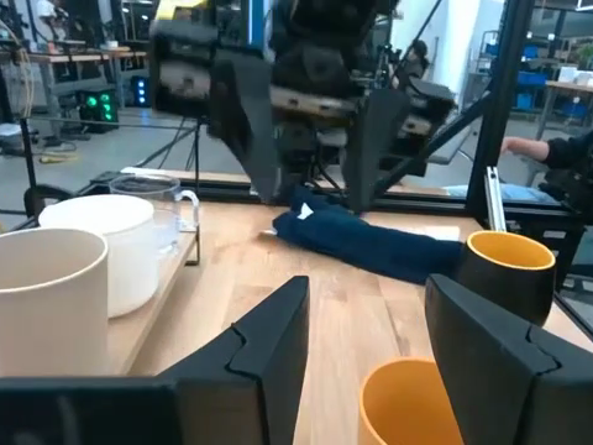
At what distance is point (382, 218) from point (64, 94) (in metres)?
5.03

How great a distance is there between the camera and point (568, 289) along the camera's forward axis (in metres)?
1.50

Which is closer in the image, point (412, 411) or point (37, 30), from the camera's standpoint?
point (412, 411)

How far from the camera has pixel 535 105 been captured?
4.95 m

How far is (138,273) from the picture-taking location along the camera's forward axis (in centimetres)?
35.7

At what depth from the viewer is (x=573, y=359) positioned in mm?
58

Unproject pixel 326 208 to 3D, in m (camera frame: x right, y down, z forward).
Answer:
(0.052, -0.024, 0.668)

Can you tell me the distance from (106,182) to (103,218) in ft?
1.59

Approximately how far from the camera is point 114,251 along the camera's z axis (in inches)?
13.27

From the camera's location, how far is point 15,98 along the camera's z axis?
4.28 metres

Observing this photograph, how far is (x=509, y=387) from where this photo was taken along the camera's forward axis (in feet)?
0.20

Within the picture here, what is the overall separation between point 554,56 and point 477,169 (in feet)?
17.52

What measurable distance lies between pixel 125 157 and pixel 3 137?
1.11 meters

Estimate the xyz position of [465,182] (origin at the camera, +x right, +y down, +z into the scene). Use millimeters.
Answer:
(379, -90, 866)

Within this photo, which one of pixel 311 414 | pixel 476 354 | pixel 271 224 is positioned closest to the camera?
pixel 476 354

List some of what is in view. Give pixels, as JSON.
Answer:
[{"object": "clear cup", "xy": [152, 197]}]

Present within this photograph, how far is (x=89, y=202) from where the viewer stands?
384mm

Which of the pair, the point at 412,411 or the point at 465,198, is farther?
the point at 465,198
